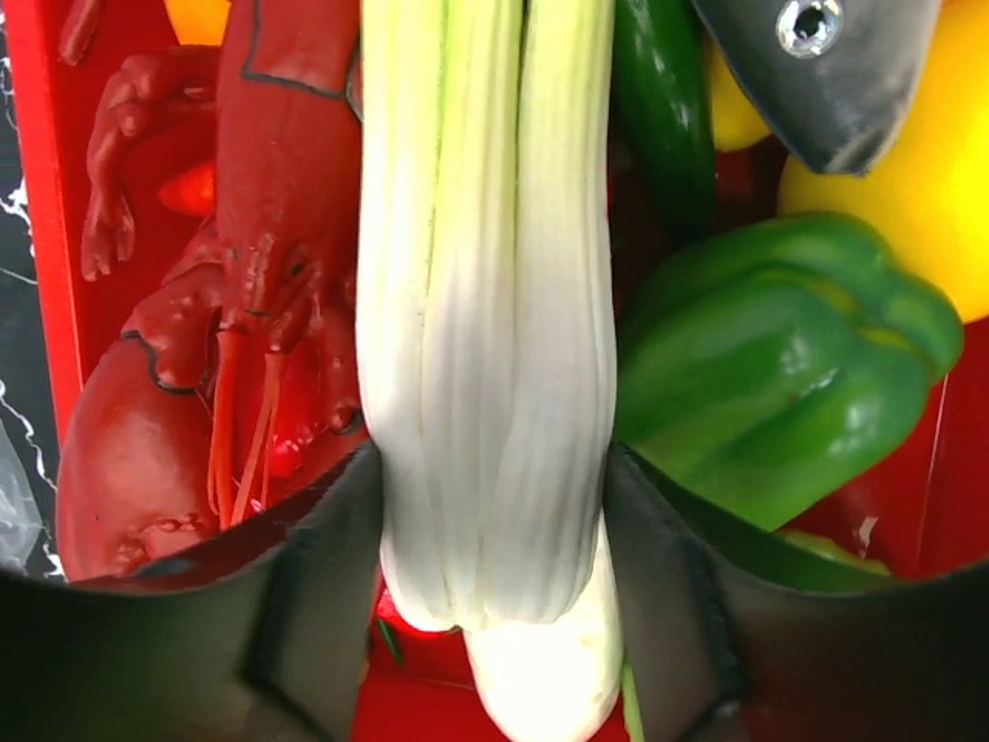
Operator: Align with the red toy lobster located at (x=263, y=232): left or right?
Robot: left
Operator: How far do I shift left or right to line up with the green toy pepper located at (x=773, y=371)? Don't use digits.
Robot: right: six centimetres
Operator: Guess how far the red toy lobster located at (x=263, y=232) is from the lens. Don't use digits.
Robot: fourteen centimetres
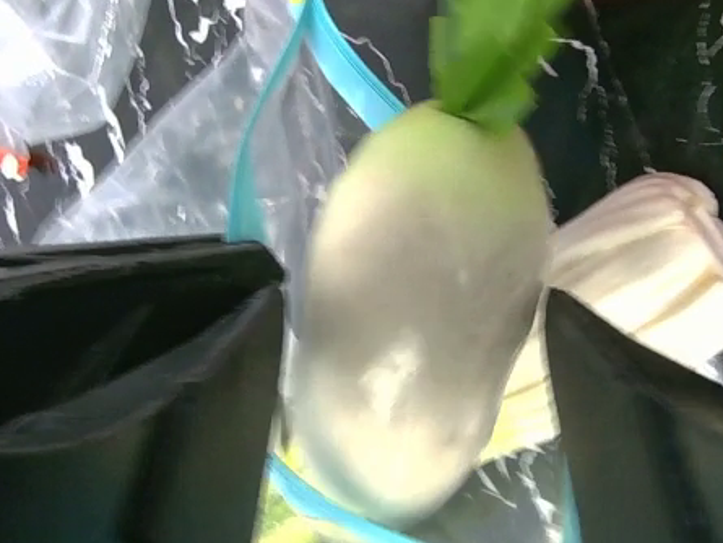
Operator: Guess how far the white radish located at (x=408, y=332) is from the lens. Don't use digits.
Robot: thirteen centimetres
